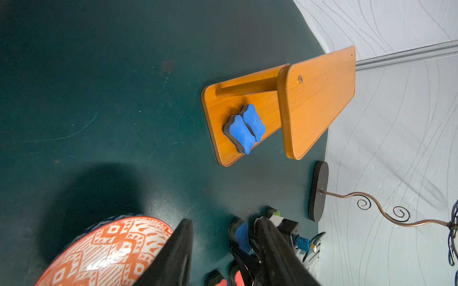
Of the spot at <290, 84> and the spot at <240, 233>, the spot at <290, 84> is higher.
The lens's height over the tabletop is 8.5 inches.
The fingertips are 5.9 inches off the tabletop.
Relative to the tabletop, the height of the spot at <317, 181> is 0.7 inches.
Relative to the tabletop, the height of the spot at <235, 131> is 1.1 inches.
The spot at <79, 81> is 0.0 inches above the tabletop.
